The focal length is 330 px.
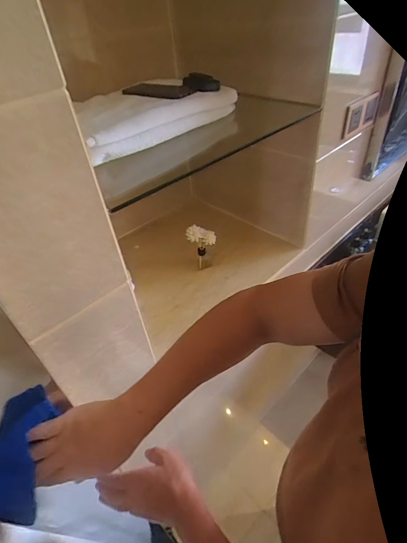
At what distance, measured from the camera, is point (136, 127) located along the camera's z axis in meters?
0.612

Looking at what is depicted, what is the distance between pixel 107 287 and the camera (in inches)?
20.84

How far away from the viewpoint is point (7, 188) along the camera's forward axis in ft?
1.229

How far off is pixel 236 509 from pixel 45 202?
1.312m

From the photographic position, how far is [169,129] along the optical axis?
0.673 meters

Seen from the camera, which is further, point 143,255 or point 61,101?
point 143,255

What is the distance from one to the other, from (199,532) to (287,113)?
2.772 ft

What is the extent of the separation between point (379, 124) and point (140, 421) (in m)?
1.053

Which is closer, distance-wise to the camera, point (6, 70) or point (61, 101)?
point (6, 70)

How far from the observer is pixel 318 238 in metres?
1.382

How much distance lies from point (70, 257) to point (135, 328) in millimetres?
221

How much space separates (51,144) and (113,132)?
222 millimetres

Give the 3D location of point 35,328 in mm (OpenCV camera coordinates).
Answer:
(-243, 83, 473)

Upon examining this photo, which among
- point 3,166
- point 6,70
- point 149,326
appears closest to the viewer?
point 6,70

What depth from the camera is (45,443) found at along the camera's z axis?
41.7 centimetres

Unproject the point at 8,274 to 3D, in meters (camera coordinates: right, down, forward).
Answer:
(-0.247, 0.004, 0.414)

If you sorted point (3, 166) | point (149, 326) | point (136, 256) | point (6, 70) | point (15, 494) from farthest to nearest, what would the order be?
1. point (136, 256)
2. point (149, 326)
3. point (15, 494)
4. point (3, 166)
5. point (6, 70)

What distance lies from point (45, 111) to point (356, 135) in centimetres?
88.5

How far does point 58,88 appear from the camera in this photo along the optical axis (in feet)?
1.192

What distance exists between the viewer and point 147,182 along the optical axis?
694 millimetres

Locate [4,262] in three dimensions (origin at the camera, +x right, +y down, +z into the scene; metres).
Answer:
(-0.246, -0.011, 0.405)

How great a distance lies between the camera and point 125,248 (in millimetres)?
1034

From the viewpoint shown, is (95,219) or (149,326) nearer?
(95,219)
